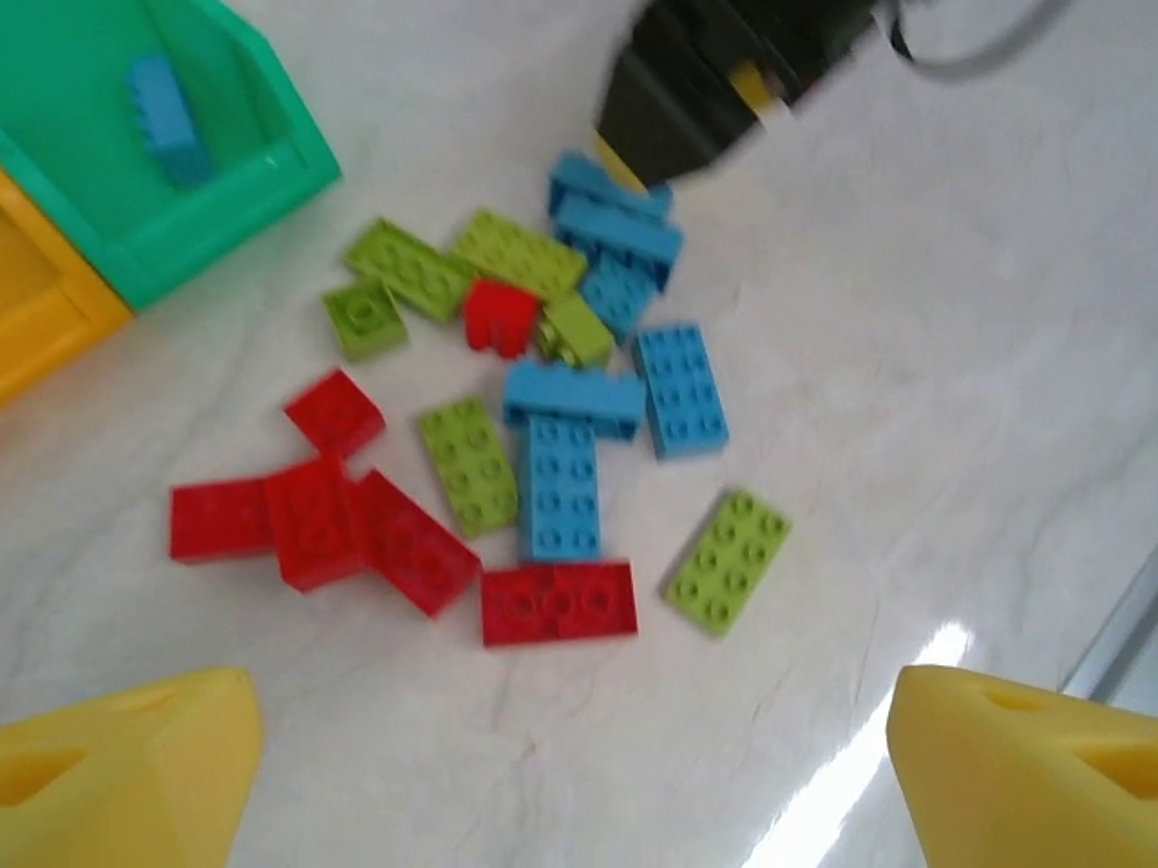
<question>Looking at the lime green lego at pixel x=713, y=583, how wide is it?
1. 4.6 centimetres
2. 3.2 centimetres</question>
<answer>2</answer>
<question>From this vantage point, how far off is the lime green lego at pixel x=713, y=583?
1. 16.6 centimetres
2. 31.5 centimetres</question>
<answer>2</answer>
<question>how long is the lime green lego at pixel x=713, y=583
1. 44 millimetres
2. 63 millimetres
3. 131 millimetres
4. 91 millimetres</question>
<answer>2</answer>
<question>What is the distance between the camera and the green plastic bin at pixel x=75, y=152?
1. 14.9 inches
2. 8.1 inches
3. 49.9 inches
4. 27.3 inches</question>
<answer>1</answer>
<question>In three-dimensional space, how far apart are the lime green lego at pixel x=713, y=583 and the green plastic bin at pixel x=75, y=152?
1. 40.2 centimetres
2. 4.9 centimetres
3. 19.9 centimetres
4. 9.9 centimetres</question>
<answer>1</answer>
